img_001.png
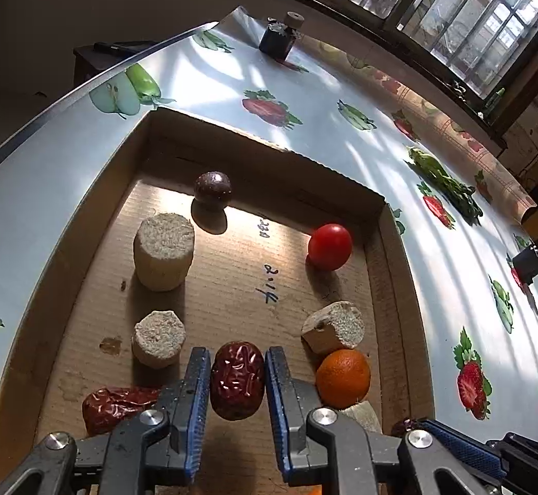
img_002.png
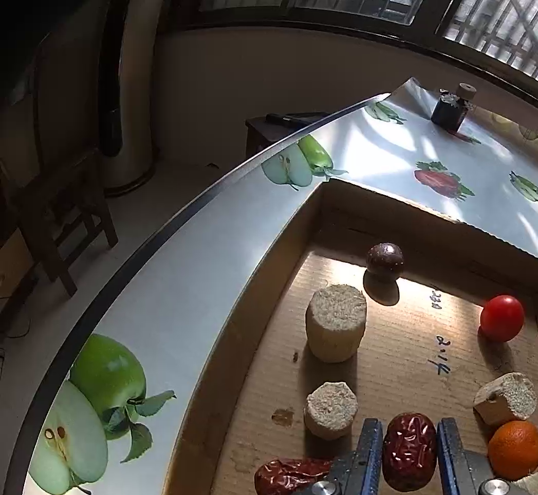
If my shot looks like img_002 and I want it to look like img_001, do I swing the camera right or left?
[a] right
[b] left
[a] right
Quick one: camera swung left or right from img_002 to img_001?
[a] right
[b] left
[a] right
